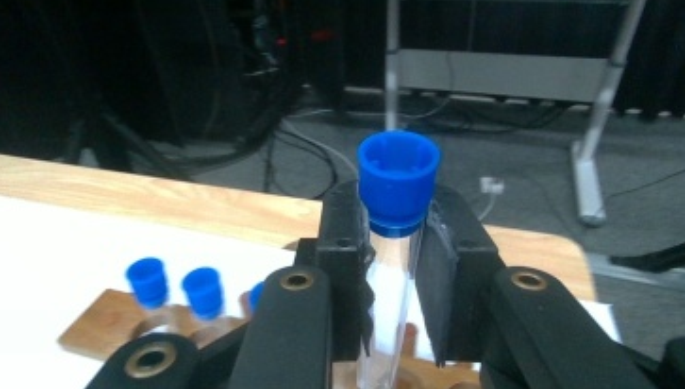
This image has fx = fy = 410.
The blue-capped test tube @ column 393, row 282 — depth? 0.089 metres
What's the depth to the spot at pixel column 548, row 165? 1.554 metres
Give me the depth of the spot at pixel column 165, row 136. 1.582 metres
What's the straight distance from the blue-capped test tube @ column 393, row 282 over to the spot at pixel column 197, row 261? 0.308 metres
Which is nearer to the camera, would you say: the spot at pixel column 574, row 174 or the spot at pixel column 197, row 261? The spot at pixel column 197, row 261
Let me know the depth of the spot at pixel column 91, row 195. 0.490 metres
